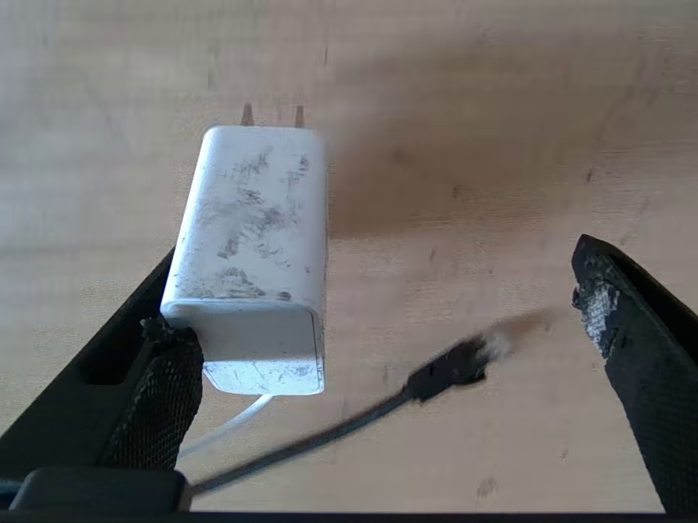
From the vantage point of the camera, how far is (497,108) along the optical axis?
15.2 cm

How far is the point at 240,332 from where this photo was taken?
0.091 meters

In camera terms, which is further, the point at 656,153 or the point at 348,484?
the point at 348,484

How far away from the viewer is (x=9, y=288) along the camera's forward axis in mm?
171

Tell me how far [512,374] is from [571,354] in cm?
2.7

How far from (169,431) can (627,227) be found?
0.557 feet

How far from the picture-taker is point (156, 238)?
0.542 feet

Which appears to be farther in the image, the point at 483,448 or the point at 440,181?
the point at 483,448

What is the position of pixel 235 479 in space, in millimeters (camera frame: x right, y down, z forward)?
(-53, 102, 221)

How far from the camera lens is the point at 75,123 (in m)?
0.147

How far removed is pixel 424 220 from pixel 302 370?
8.5 cm

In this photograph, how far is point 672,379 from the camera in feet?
0.264

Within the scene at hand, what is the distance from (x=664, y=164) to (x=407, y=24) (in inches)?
4.09

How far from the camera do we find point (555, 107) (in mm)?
153

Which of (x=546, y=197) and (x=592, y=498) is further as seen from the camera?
(x=592, y=498)

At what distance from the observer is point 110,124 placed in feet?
0.483

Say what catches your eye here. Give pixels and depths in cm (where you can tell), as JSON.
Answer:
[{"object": "ethernet cable", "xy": [446, 367]}, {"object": "adapter", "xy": [254, 255], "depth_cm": 8.9}]

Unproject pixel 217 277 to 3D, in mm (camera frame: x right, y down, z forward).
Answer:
(-24, 3, 86)
